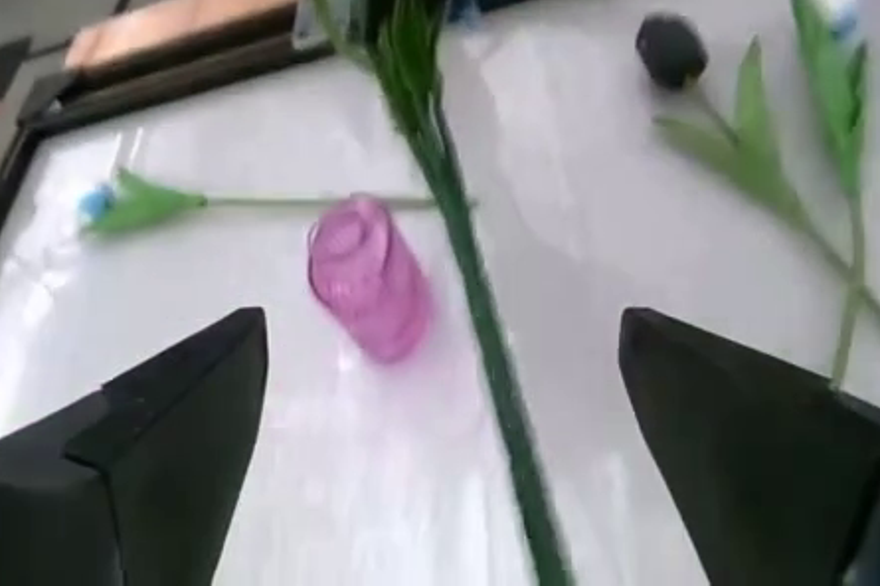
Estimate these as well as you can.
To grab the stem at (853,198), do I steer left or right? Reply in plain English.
For alignment with the stem at (853,198), the direction of travel is right.
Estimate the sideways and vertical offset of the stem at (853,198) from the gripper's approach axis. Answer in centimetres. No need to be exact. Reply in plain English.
The sideways and vertical offset from the gripper's axis to the stem at (853,198) is 21 cm right and 3 cm down.
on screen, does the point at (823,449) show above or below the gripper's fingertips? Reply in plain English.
The point at (823,449) appears below the gripper's fingertips in the picture.
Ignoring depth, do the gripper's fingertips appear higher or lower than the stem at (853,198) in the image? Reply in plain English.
The gripper's fingertips are lower in the image.
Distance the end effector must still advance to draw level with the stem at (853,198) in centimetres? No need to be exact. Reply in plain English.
The forward distance from the fingertips along the approach axis to the stem at (853,198) is 19 cm.
